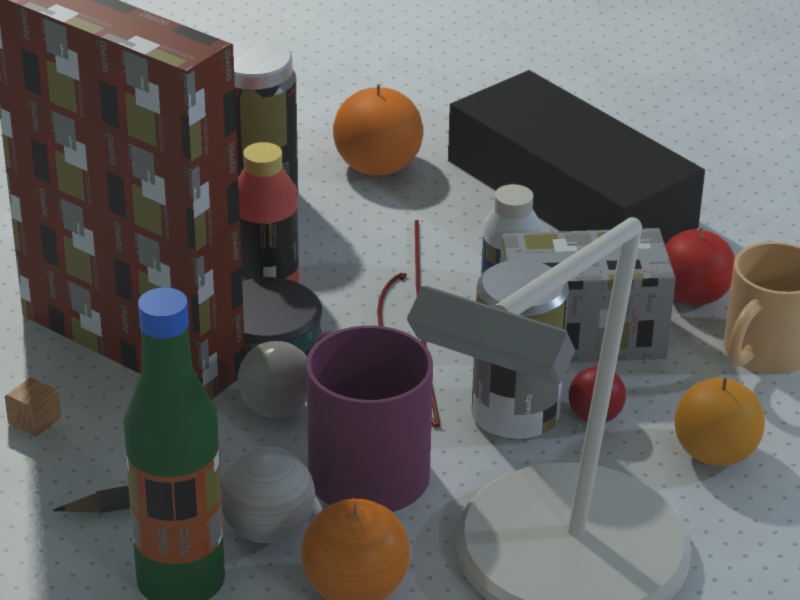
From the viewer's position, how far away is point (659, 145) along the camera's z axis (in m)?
1.777

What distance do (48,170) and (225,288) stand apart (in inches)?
6.24

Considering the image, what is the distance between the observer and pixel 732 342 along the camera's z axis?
5.163ft

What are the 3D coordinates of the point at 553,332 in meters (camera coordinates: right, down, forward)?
(0.084, 0.018, 1.152)

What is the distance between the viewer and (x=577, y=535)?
1441mm

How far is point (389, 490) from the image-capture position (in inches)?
58.00

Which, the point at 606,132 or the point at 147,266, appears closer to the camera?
the point at 147,266

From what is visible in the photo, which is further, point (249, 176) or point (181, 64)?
point (249, 176)

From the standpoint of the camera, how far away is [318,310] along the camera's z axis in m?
1.624

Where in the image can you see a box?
[572,159]

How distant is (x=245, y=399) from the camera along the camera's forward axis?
1551mm

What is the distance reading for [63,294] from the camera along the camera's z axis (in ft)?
5.316

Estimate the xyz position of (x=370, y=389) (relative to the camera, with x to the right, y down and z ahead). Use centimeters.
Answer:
(-2.1, 6.5, 152.5)

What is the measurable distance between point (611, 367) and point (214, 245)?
311 millimetres

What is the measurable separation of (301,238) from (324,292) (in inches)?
3.16

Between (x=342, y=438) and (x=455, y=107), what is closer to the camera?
(x=342, y=438)

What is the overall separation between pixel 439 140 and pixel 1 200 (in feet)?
1.286

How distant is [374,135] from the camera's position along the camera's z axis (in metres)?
1.797
